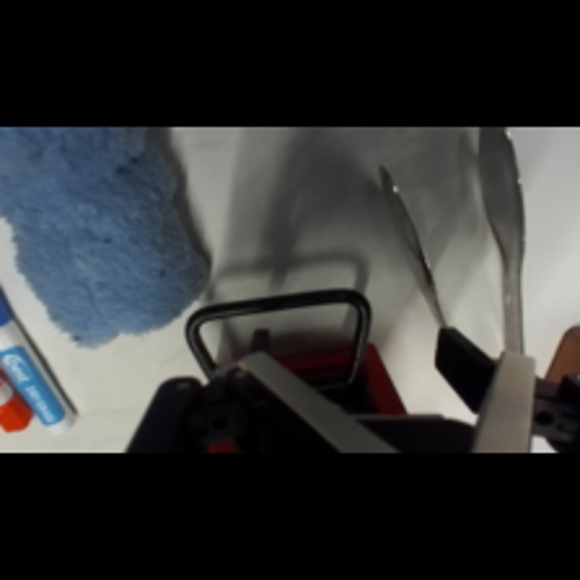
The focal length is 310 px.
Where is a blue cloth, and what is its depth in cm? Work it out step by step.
Location: (102, 239)
Endpoints: (18, 248), (173, 196)
Apparent size = √((173 - 18)² + (248 - 196)²) = 163 px
Physical size ≈ 6.8 cm
Depth = focal length · physical size / apparent size = 310 · 6.8 / 163 = 12.9 cm
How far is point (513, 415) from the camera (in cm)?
7.9
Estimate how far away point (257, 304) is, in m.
0.17
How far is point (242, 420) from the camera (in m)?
0.10
